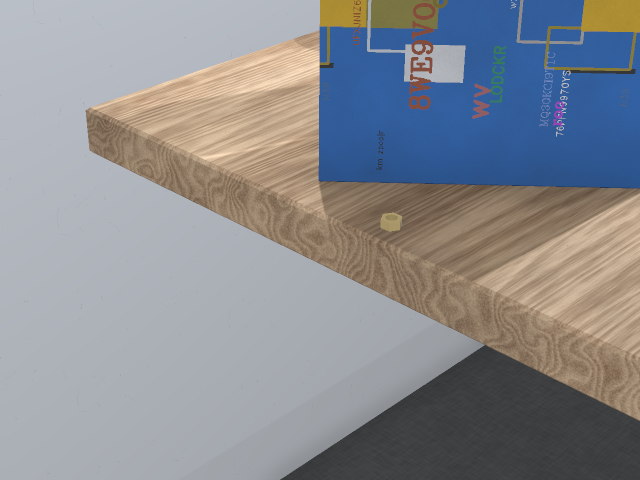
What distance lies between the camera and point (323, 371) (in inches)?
57.05

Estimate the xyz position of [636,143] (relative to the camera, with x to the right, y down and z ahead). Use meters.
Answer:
(0.161, -0.049, 0.613)

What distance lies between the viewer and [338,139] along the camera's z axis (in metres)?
0.62

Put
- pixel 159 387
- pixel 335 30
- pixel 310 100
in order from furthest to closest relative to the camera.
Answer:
pixel 159 387
pixel 310 100
pixel 335 30

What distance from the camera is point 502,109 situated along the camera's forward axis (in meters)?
0.61

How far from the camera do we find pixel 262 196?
0.63 meters

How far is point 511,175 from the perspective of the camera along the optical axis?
625 mm

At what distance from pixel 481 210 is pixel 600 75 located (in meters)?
0.09

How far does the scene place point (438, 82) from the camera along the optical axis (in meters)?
0.60

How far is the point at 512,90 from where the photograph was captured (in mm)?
602

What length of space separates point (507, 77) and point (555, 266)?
10.4cm

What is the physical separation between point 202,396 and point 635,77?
0.80m

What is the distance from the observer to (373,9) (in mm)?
584

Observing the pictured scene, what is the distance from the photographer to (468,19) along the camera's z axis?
1.919 feet

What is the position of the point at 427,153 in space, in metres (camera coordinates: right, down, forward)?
(0.055, -0.045, 0.620)

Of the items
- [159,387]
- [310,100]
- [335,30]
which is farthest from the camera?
[159,387]

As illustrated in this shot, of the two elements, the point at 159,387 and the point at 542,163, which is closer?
the point at 542,163

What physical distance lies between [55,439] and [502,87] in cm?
71.0

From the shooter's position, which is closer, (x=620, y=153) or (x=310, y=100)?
(x=620, y=153)

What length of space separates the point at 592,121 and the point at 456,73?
0.07m

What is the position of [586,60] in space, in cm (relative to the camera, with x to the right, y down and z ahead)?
(13.1, -8.8, 59.3)

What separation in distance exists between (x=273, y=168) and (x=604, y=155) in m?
0.17

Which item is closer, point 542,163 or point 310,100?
point 542,163
